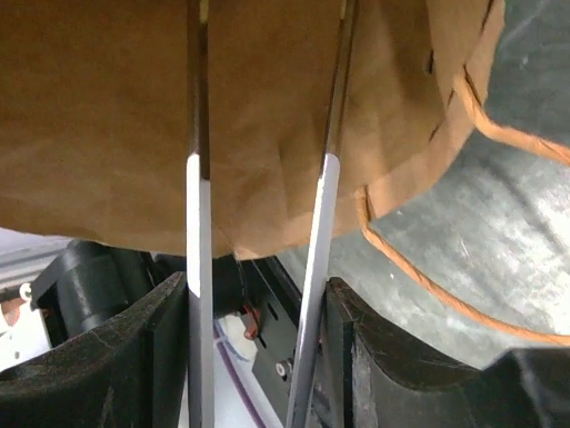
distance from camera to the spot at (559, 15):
16.1 centimeters
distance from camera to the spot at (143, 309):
11.0 centimeters
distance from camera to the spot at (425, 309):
24.0 centimeters
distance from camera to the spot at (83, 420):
6.8 centimeters
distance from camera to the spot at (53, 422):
5.9 centimeters
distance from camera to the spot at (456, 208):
21.2 centimeters
